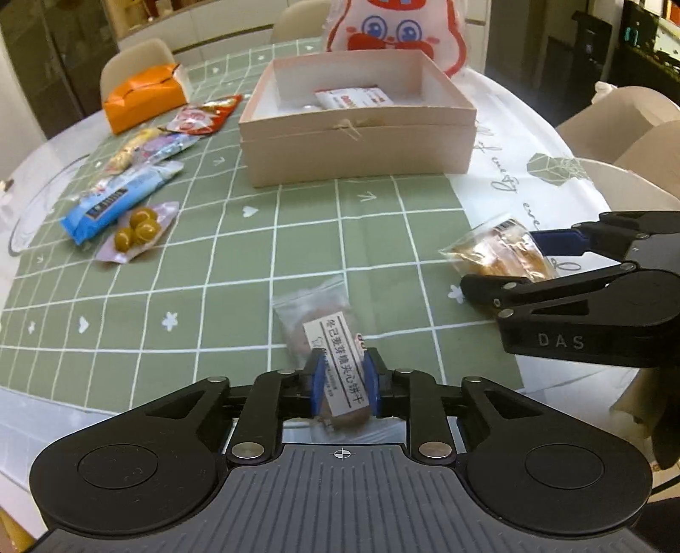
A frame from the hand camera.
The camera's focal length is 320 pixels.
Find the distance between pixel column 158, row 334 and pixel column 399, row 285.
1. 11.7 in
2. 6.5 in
2
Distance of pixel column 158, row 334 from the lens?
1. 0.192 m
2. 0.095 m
1
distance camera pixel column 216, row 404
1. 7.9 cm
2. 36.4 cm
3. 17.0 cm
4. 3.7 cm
1
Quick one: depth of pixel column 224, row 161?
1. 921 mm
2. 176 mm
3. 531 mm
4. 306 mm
4
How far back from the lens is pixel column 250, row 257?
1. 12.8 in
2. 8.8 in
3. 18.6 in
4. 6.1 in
2
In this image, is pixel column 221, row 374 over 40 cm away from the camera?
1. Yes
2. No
2
